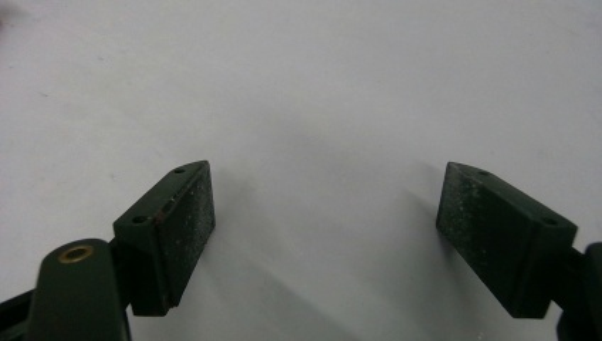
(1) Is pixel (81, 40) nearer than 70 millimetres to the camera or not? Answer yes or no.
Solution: No
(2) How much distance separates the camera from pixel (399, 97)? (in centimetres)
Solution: 12.8 centimetres
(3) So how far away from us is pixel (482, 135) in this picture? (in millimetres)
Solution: 120 millimetres
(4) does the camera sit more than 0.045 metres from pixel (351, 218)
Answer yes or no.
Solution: Yes
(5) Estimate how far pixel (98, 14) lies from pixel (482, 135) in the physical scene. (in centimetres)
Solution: 18.2 centimetres
